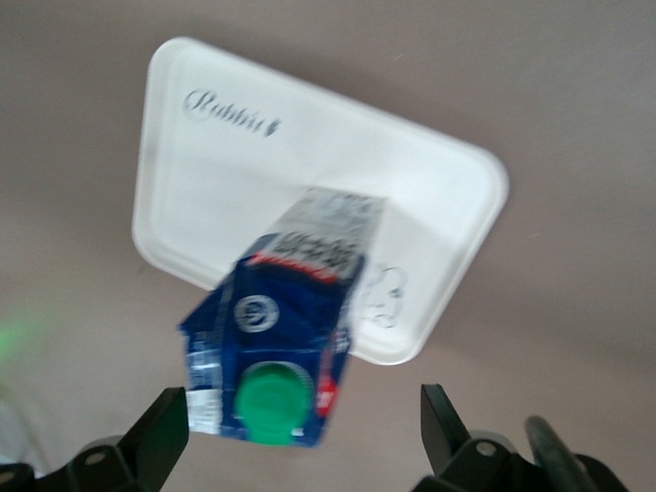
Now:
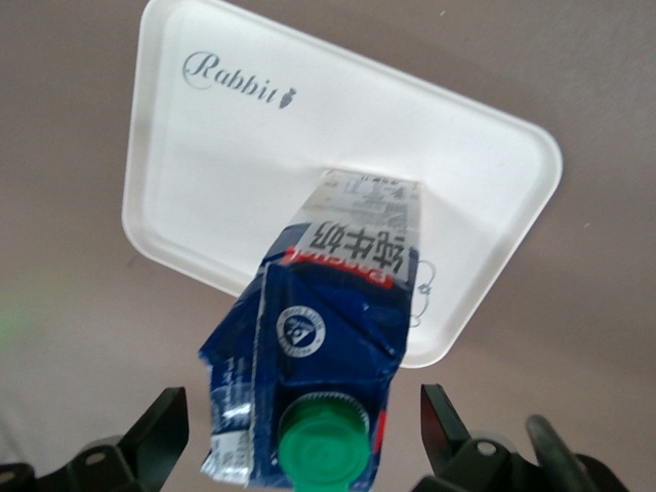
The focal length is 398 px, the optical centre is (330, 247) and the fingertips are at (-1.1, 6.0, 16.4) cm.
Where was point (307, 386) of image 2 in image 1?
[259, 355]
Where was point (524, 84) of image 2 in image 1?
[470, 114]
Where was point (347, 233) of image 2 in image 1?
[308, 241]
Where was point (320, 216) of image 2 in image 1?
[291, 227]
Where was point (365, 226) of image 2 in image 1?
[326, 235]
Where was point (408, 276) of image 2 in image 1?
[352, 275]
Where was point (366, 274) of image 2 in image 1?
[311, 272]
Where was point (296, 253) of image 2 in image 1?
[259, 256]
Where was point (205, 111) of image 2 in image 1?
[203, 139]
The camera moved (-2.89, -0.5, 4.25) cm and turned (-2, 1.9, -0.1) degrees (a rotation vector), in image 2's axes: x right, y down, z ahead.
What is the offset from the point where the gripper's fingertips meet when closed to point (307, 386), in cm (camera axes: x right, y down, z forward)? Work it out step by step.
Same point in image 1: (259, 355)
Lens distortion: small
Without the rotation = (259, 355) rotated by (2, -1.9, 0.1) degrees = (246, 341)
Shift in x = 246 - 307 = -61 px
Pixels from centre = 246 - 330 = -84 px
Depth = (focal length * move right - pixels from centre * move ahead) / shift = (398 * (-2.89) - (-84) * 4.25) / (-61) = (-1150.22 - (-357)) / (-61) = -793.22 / (-61) = 13.0 cm
Right of the camera = (x - centre x) * depth / focal length = (307 - 330) * 13.0 / 398 = -0.8 cm
Down from the camera = (y - centre y) * depth / focal length = (386 - 247) * 13.0 / 398 = 4.5 cm
Offset = (right, down, depth) - fingertips = (-0.8, 4.5, 13.0) - (-1.1, 6.0, 16.4) = (0.3, -1.5, -3.4) cm
If I closed now, would that point be between the fingertips? maybe
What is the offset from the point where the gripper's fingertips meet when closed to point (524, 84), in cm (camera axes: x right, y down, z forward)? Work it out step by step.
Same point in image 1: (470, 114)
Lens distortion: small
Without the rotation = (470, 114) rotated by (2, -1.9, 0.1) degrees = (457, 100)
Shift in x = 457 - 524 = -67 px
Pixels from centre = 457 - 330 = 127 px
Depth = (focal length * move right - pixels from centre * move ahead) / shift = (398 * (-2.89) - 127 * 4.25) / (-67) = (-1150.22 - 539.75) / (-67) = -1689.97 / (-67) = 25.2 cm
Right of the camera ~ 12.4 cm
Down from the camera ~ -10.5 cm
Offset = (right, down, depth) - fingertips = (12.4, -10.5, 25.2) - (-1.1, 6.0, 16.4) = (13.5, -16.5, 8.8) cm
If I closed now, would that point be between the fingertips? no
